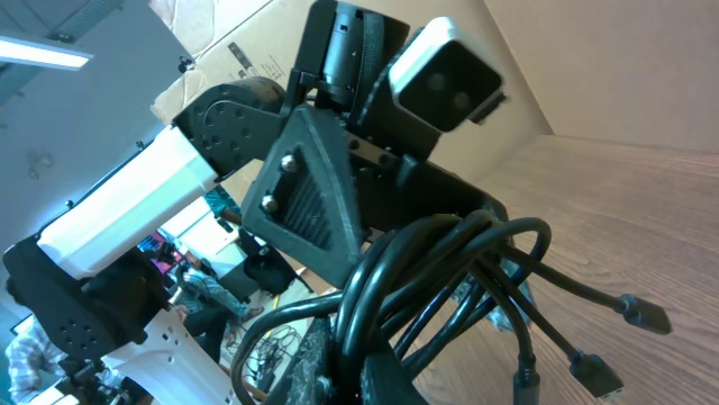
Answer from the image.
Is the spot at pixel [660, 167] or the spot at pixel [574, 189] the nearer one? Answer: The spot at pixel [660, 167]
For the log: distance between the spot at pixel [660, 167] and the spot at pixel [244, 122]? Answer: 26.7 inches
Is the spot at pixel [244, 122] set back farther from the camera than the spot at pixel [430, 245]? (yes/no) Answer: Yes
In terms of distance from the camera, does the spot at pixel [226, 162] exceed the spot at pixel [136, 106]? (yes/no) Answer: No
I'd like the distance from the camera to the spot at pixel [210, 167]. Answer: 10.9 inches
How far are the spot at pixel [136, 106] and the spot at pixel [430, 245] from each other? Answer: 155.8 inches
